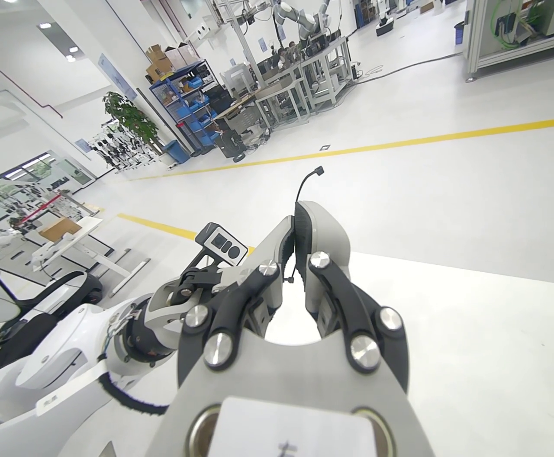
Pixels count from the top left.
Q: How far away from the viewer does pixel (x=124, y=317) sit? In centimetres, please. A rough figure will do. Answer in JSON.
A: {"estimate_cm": 19}
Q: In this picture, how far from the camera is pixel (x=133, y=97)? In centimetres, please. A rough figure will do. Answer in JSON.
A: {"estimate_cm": 418}
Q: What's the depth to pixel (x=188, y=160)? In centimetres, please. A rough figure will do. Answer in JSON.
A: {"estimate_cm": 505}
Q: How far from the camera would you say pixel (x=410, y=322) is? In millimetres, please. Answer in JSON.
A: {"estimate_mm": 345}
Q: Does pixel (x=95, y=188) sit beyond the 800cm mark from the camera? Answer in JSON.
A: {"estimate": false}
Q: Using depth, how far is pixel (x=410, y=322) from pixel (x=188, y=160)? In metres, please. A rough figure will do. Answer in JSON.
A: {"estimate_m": 5.80}
